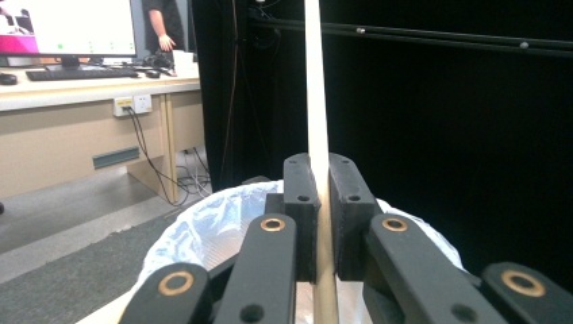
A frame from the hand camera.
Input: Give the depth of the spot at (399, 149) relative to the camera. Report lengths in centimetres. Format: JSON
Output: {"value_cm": 112.0}
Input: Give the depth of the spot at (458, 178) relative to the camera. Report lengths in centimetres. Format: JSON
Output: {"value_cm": 101.2}
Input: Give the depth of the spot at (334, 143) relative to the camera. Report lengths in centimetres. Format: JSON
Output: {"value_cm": 130.2}
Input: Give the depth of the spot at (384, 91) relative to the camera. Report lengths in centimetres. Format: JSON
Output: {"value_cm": 109.5}
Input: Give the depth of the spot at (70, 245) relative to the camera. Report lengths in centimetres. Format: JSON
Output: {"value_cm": 138.4}
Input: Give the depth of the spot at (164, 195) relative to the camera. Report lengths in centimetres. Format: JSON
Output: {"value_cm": 177.6}
